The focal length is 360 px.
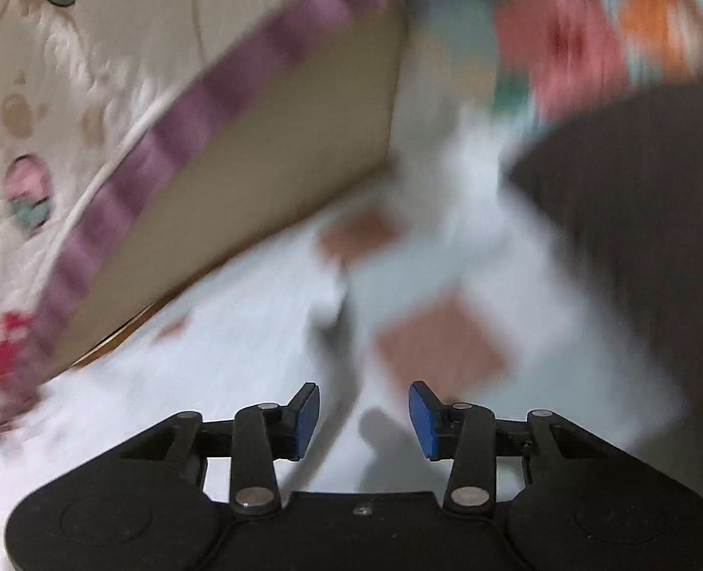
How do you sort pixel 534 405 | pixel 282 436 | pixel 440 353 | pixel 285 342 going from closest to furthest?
pixel 282 436
pixel 534 405
pixel 440 353
pixel 285 342

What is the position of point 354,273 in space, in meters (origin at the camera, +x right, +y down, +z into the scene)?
(0.002, -0.010, 0.312)

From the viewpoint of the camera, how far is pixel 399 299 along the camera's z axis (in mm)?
273

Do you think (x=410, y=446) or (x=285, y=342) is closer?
(x=410, y=446)

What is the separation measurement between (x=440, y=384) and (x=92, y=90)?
35.9 centimetres

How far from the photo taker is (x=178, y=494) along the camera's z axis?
51 millimetres

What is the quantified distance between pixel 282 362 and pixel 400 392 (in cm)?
9.7

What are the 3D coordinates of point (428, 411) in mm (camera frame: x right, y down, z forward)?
(23, 37, 102)

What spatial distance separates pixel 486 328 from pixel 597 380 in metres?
0.08

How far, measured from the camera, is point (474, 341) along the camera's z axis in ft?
0.74

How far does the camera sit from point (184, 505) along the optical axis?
0.05 meters

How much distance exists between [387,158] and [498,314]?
20.2 cm

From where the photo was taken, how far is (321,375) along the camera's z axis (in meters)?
0.25

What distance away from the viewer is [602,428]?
0.504ft

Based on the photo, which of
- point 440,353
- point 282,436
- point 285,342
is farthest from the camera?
point 285,342

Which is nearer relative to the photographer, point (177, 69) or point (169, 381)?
point (177, 69)

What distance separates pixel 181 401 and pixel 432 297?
22.2cm

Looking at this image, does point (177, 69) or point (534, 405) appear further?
point (177, 69)

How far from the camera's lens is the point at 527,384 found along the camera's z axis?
0.19m

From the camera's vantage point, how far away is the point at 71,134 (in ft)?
0.76

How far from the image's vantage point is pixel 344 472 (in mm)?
195

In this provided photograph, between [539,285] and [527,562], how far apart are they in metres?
0.23

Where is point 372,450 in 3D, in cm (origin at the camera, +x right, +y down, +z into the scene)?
(1.2, 9.6, 19.9)
